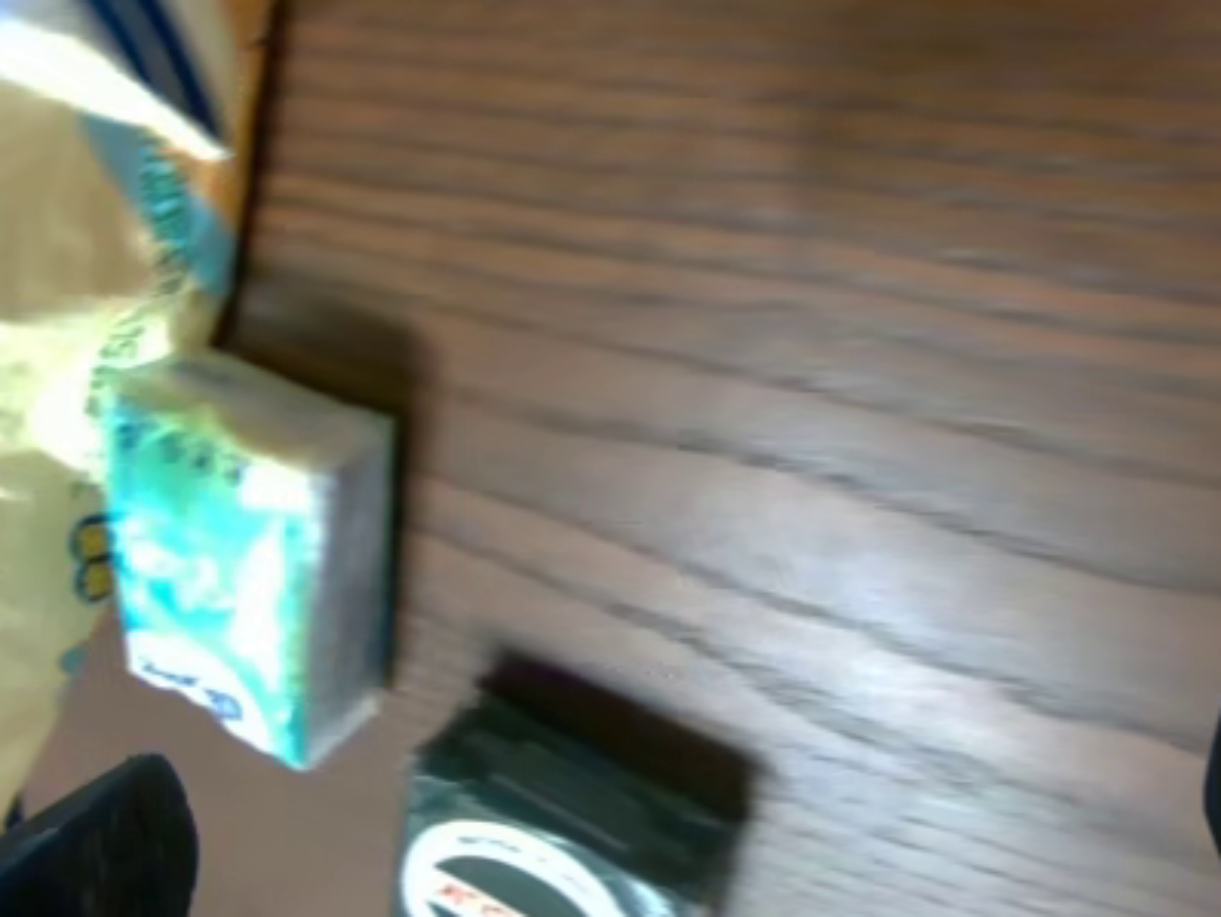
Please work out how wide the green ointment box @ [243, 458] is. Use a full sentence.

The true width of the green ointment box @ [243, 458] is 5.0 cm.

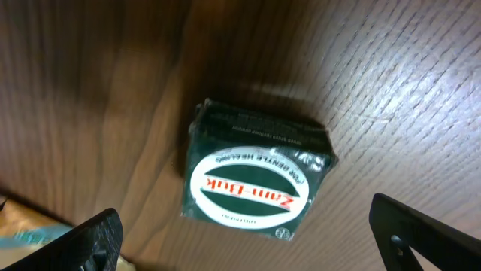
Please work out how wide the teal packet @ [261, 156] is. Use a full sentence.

The true width of the teal packet @ [261, 156] is 6.1 cm.

